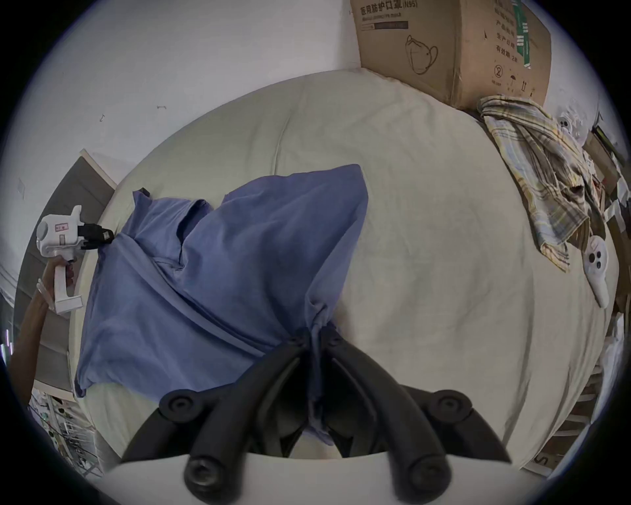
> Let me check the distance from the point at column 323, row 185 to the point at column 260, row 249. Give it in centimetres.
It's about 9.1 cm.
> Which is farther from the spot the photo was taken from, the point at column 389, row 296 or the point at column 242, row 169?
The point at column 242, row 169 sits farther back.
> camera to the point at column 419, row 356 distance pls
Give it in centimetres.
10.5 cm.
